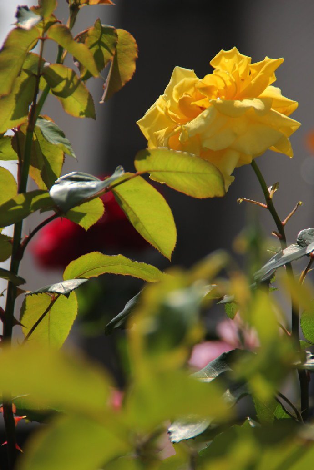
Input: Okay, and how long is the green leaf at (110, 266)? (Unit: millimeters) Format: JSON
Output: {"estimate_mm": 61}
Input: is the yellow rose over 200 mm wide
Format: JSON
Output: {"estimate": false}
